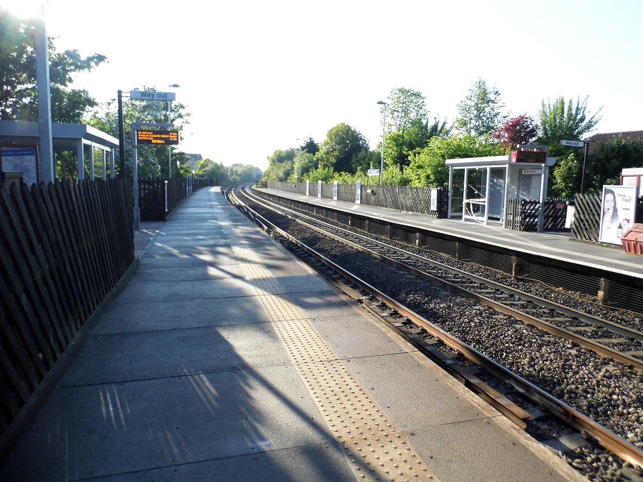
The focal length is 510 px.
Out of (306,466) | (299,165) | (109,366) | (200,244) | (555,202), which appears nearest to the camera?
(306,466)

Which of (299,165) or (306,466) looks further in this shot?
(299,165)

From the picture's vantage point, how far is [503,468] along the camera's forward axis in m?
3.45

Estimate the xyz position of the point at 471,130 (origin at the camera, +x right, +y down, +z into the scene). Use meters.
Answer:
(18.08, -13.38, 61.56)

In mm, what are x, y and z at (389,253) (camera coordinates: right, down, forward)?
(1882, 334, 14062)

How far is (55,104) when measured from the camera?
3052 cm

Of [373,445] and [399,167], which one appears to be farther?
[399,167]

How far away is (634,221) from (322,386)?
429 inches

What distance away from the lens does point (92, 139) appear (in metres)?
15.4

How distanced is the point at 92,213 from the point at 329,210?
66.6 ft

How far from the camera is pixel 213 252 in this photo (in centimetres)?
1327

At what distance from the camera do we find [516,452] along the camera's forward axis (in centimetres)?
365

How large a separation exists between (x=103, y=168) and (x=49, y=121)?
11.2 meters

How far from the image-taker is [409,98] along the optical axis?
6562cm

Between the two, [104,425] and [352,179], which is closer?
[104,425]

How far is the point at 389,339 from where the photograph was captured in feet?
20.2

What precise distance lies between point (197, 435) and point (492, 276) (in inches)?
331

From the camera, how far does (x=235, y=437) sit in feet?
12.4

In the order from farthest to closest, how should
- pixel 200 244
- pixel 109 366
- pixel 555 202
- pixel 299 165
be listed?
pixel 299 165 → pixel 555 202 → pixel 200 244 → pixel 109 366

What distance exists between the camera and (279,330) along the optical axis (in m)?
6.44

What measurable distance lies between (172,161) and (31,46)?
2387cm

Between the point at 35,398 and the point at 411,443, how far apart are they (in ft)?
9.76

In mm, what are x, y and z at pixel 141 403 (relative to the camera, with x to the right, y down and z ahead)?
(-1532, 1380, 4328)
